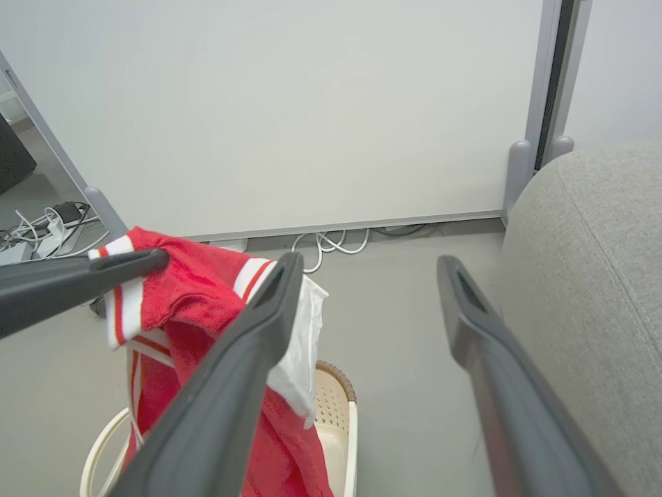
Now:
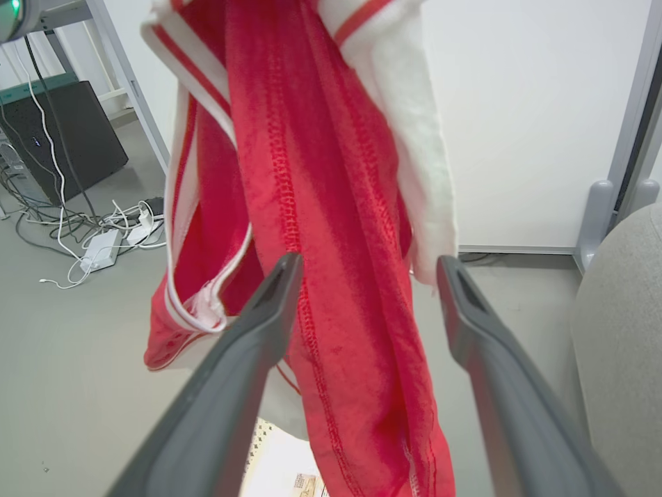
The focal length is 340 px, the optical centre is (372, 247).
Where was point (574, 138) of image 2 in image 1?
[489, 98]
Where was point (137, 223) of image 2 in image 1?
[47, 232]
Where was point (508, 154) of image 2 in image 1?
[427, 120]
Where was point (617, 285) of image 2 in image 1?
[530, 239]
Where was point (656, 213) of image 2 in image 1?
[562, 163]
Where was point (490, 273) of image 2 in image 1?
[428, 244]
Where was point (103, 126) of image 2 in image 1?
[2, 131]
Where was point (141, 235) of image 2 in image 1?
[53, 246]
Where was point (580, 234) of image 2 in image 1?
[505, 196]
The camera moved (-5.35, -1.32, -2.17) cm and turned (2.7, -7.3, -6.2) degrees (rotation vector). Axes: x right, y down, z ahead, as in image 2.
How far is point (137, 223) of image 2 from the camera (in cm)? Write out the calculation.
In image 1: (47, 232)
Lens distortion: too large to triangulate
Estimated depth ≈ 120.2 cm
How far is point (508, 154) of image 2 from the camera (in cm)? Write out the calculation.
In image 1: (427, 120)
Lens distortion: small
With the camera's turn undone = (427, 120) rotated by (-2.7, 7.3, 6.2) degrees = (484, 143)
Disparity in x = 484 − 508 = -24 px
Pixels from centre = 484 − 372 = 112 px
Depth = (focal length × move right − pixels from centre × move ahead) / disparity = (340 × (-5.35) − 112 × (-2.17)) / (-24) = (-1819 − (-243.04)) / (-24) = -1575.96 / (-24) = 65.7 cm
